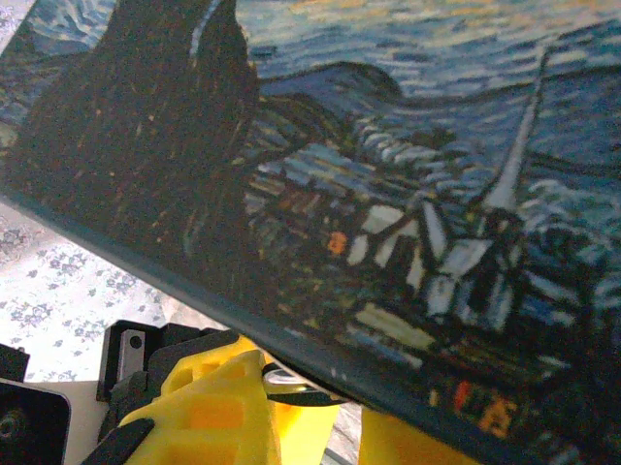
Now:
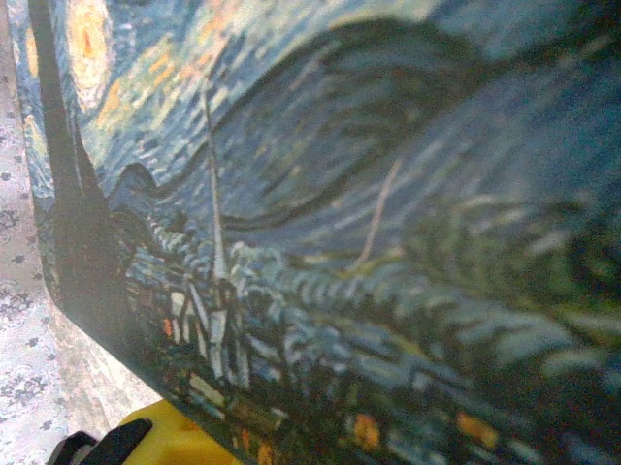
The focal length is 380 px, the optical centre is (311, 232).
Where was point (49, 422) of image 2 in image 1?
[143, 307]
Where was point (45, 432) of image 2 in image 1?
[141, 313]
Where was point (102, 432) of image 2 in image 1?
[201, 315]
